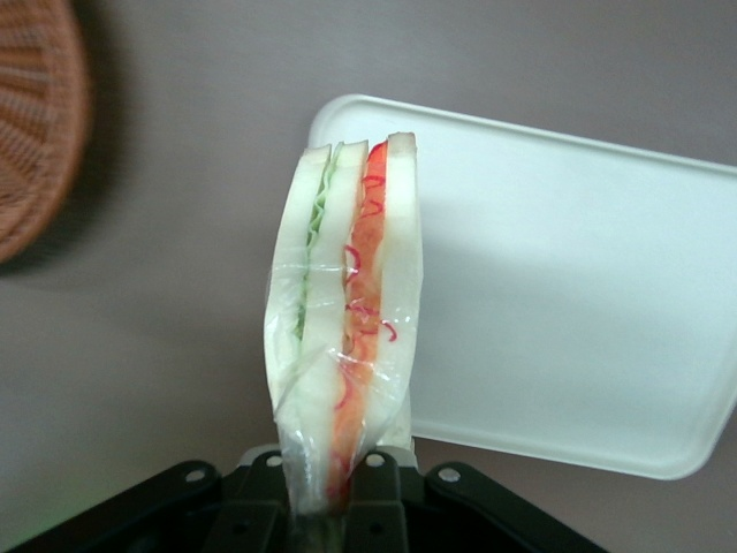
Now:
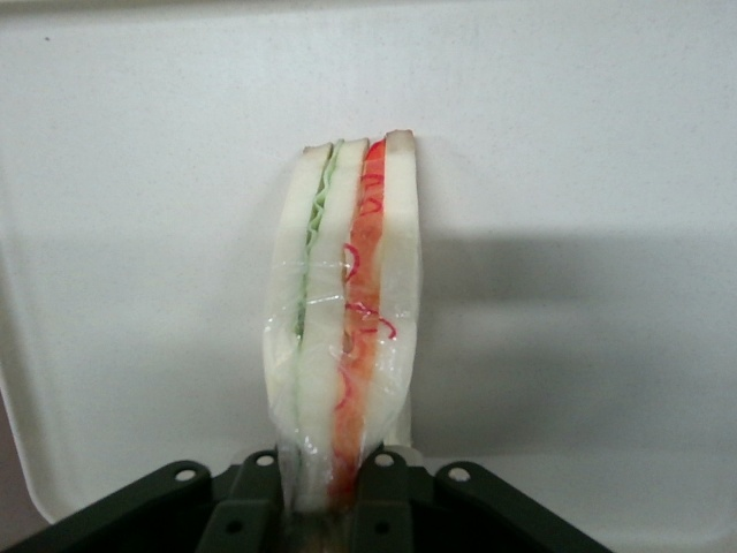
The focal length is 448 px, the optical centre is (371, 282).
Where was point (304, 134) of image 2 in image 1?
[522, 207]
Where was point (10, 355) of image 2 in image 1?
hidden
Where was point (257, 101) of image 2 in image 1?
[502, 184]
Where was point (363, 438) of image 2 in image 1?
moved
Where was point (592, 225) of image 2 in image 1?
[657, 288]
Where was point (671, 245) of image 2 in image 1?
[693, 306]
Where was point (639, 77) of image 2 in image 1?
[701, 220]
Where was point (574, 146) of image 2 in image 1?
[660, 246]
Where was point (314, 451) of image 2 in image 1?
moved
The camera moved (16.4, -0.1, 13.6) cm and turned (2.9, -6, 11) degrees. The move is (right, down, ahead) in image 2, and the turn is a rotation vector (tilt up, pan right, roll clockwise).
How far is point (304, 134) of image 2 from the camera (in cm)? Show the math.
Same point in image 1: (522, 207)
Lens distortion: small
With the camera's turn undone = (522, 207) rotated by (-2.9, 6, -11) degrees = (559, 195)
Disparity in x = 559 - 304 = 255 px
Pixels from centre = 559 - 371 = 188 px
Depth = (focal length · move right - pixels from centre · move ahead) / disparity = (448 · 16.4 - 188 · 13.6) / 255 = (7347.2 - 2556.8) / 255 = 4790.4 / 255 = 18.8 cm
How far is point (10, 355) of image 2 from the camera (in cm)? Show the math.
Same point in image 1: hidden, so can't triangulate
Depth by eye ≈ 23.0 cm
